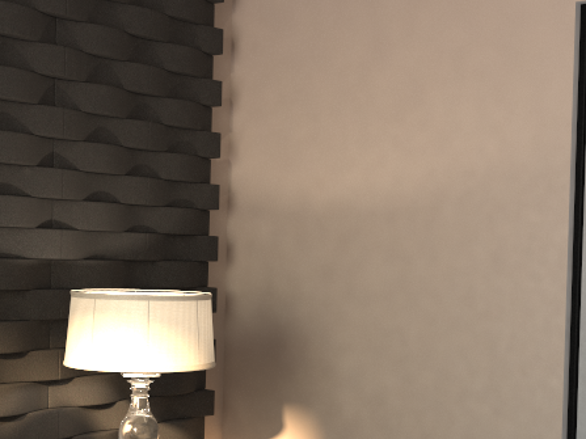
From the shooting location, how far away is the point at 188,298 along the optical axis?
346 centimetres

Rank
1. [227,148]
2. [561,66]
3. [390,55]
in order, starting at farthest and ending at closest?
[227,148], [390,55], [561,66]

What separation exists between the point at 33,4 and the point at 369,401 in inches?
71.2

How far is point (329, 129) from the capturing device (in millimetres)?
4387

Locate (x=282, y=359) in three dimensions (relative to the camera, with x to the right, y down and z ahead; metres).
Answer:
(-0.04, 0.55, 4.48)

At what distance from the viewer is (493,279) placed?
3.94 metres

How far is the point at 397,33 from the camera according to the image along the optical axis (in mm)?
4218

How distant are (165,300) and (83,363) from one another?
0.31 metres

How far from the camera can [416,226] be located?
414cm

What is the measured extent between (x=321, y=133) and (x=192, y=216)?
23.0 inches

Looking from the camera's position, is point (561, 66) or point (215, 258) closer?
point (561, 66)

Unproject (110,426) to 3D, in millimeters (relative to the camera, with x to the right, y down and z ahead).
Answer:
(-638, 729, 4058)

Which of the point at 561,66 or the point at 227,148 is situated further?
the point at 227,148

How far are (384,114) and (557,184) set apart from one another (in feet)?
2.43

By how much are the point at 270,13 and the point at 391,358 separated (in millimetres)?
1441

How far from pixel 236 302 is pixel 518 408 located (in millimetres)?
1293

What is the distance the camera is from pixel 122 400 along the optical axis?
13.5 ft

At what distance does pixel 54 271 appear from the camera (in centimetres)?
388

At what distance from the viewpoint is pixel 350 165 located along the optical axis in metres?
4.32

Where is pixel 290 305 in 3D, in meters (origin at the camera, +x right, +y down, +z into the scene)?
(-0.01, 0.34, 4.47)

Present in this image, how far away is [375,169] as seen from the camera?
4255 mm

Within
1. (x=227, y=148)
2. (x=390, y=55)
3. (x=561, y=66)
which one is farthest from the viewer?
(x=227, y=148)
